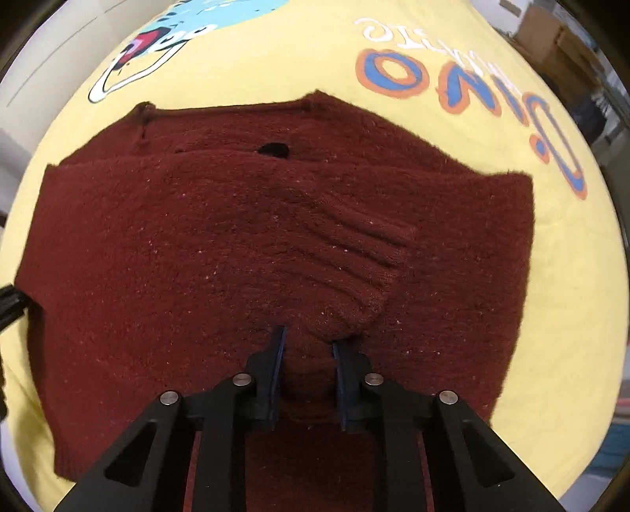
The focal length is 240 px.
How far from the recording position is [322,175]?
0.133 m

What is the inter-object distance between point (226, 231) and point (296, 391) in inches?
3.56

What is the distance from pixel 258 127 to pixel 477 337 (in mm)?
199

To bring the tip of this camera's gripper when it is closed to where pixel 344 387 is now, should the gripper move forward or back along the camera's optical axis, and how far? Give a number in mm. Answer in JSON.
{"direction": "back", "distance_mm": 50}

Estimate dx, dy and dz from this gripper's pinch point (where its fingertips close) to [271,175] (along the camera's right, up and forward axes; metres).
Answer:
(-0.023, 0.090, 0.000)

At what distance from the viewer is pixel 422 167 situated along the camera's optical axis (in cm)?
13.6

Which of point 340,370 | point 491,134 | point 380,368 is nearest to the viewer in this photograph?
point 340,370

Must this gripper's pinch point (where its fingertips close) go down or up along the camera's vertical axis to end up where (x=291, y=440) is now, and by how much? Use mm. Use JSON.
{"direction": "down", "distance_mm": 54}

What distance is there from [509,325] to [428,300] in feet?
0.198

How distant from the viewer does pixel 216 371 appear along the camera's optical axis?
116 millimetres

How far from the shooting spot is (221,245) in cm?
12.8

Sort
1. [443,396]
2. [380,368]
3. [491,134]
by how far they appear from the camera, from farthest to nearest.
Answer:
[491,134] > [380,368] > [443,396]

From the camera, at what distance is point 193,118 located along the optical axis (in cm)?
16.2

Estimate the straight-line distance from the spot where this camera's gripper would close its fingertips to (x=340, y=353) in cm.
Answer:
3.2

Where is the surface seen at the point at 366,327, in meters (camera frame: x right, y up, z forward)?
(0.028, -0.028, 0.116)

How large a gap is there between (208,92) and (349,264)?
0.710ft

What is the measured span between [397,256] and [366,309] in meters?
0.032

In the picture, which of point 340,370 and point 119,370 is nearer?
point 340,370

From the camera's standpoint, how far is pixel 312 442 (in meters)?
0.106

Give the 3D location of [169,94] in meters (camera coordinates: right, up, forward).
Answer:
(-0.157, 0.196, 0.185)

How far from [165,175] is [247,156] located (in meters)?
0.061

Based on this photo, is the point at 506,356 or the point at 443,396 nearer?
the point at 443,396

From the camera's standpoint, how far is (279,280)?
0.124 meters

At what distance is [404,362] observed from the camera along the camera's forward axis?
0.113m

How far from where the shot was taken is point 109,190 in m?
0.144

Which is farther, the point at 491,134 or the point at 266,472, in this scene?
the point at 491,134

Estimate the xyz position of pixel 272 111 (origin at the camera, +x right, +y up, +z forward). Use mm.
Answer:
(-29, 122, 157)
